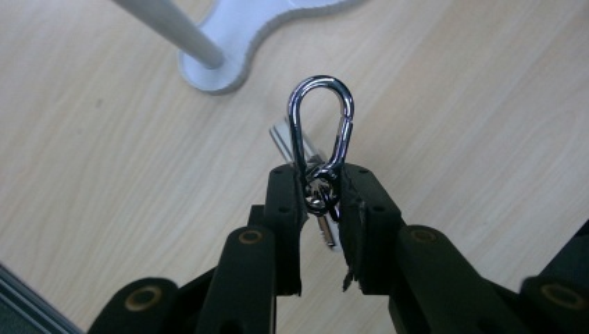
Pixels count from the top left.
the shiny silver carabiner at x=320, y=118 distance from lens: 26.2 centimeters
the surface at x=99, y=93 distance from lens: 28.3 centimeters
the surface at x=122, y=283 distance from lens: 28.9 centimeters
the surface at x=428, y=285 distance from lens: 5.4 centimeters
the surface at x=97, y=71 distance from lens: 28.2 centimeters
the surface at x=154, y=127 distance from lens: 27.9 centimeters
